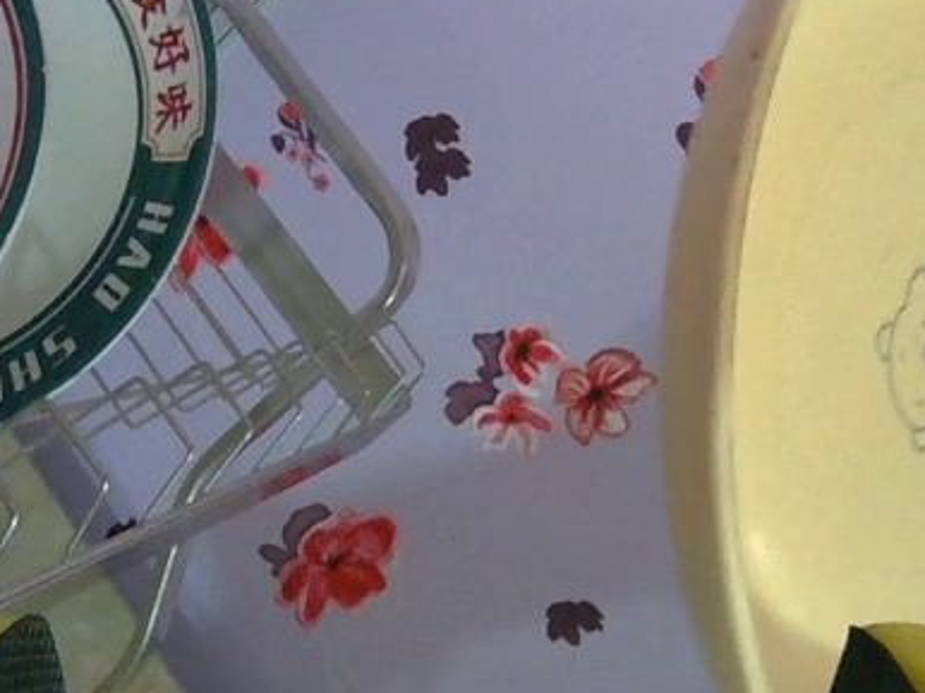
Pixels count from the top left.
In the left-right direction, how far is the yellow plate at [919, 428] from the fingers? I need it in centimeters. 9.5 right
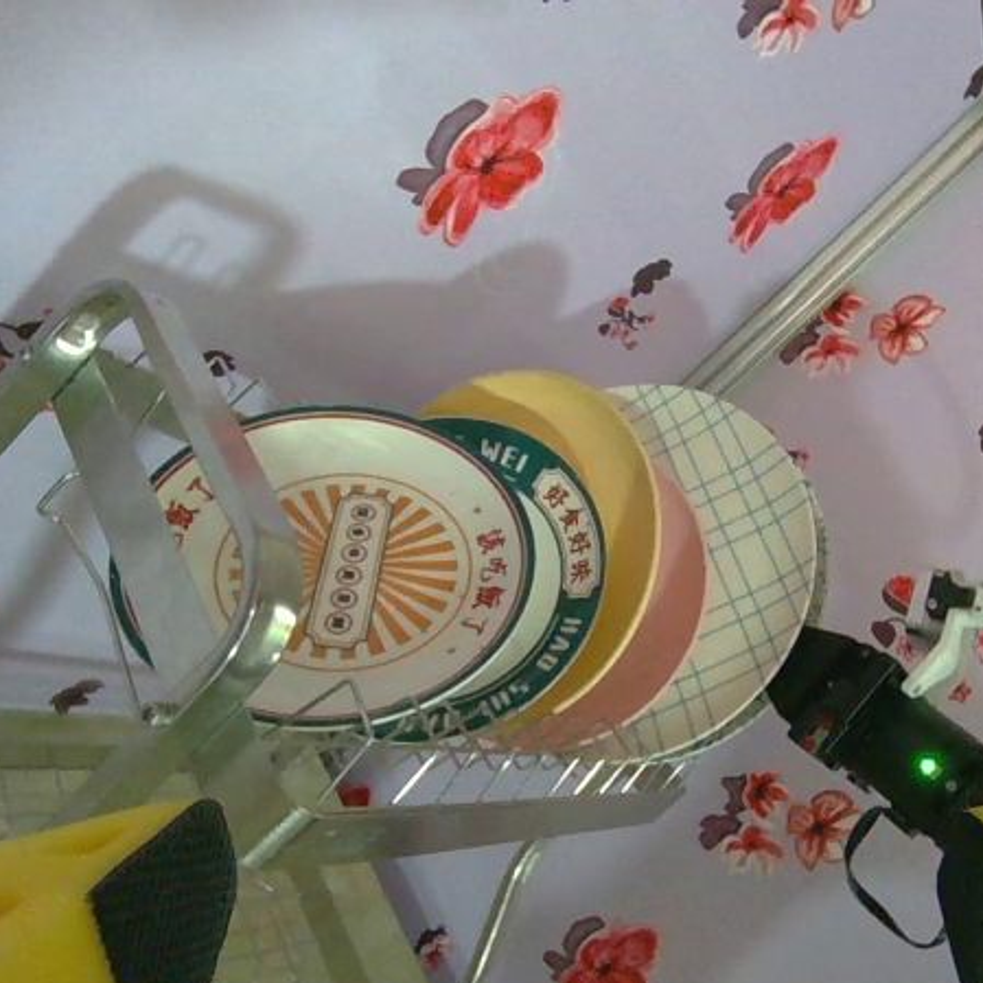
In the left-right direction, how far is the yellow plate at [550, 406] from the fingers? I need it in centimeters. 2.4 left
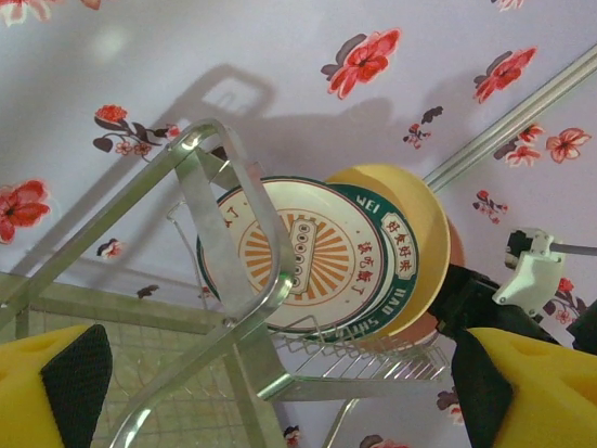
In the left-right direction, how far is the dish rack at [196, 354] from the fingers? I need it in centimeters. 6.2 left
